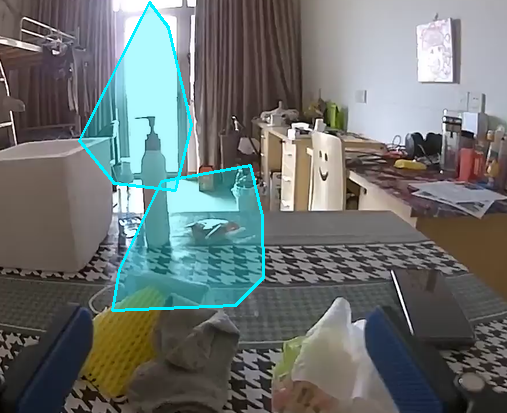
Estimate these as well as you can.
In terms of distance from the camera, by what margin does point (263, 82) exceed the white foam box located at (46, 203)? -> 3514 millimeters
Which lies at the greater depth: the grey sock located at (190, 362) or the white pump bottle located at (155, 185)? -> the white pump bottle
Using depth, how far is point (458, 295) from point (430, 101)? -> 1449 millimeters
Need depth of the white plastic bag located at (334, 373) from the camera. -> 249 millimeters
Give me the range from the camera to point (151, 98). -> 3938 millimeters
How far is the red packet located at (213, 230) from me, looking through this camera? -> 580 millimeters
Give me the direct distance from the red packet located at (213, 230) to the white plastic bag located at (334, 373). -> 367 millimeters
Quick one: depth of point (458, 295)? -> 420 millimeters
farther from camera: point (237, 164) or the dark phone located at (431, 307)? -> point (237, 164)
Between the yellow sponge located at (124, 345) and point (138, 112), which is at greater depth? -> point (138, 112)
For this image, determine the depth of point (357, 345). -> 280 millimeters
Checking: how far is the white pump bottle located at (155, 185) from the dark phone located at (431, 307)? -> 421 millimeters
